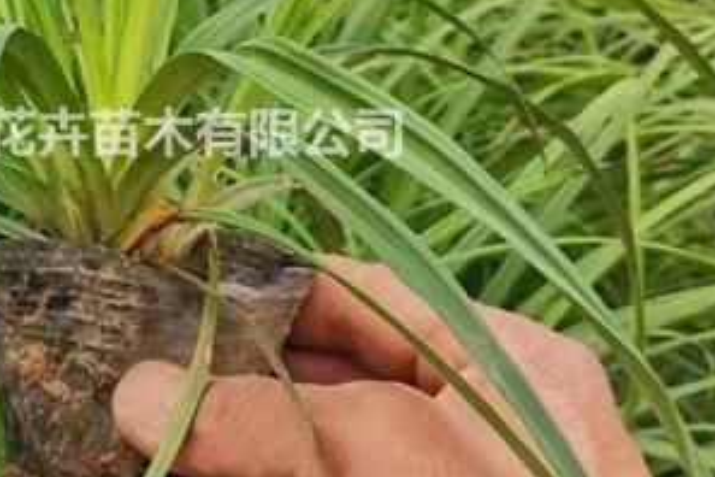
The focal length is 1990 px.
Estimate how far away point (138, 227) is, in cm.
55.5
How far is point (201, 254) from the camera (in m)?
0.56
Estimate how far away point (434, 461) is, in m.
0.52
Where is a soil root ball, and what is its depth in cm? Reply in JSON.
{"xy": [107, 336], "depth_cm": 53.7}
